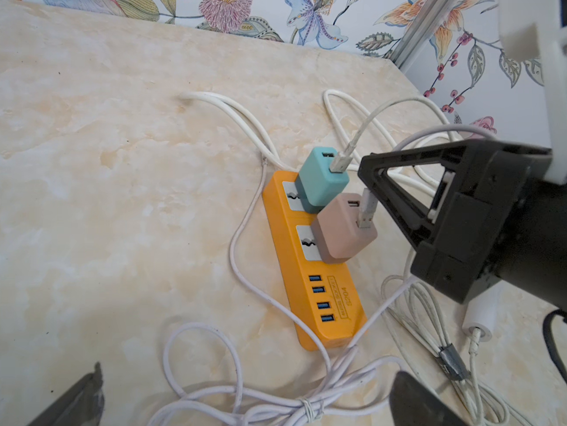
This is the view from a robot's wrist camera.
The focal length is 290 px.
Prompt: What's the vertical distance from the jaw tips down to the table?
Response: 12.1 centimeters

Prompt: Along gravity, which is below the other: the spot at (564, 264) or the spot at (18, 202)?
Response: the spot at (18, 202)

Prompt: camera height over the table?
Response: 22.2 centimeters

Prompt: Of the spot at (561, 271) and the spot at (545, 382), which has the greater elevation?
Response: the spot at (561, 271)

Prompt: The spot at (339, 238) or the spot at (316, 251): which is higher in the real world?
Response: the spot at (339, 238)

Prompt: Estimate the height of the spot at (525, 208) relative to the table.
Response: 16.6 centimeters

